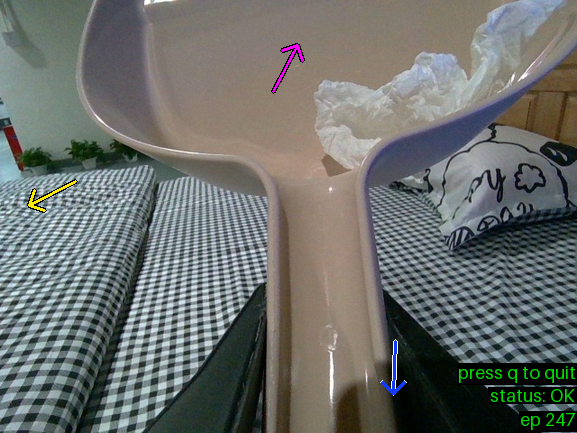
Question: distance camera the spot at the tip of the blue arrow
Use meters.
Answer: 0.073

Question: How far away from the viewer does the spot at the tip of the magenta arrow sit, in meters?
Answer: 0.194

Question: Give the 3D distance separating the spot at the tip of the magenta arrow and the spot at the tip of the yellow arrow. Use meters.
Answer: 1.103

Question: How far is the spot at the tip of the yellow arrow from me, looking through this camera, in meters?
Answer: 1.011

